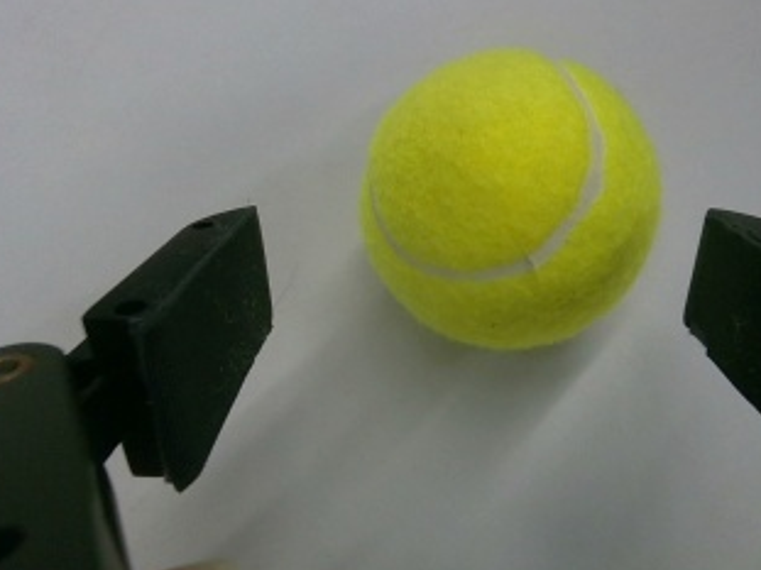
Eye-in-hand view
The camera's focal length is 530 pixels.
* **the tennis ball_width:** 0.06 meters
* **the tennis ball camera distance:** 0.09 meters
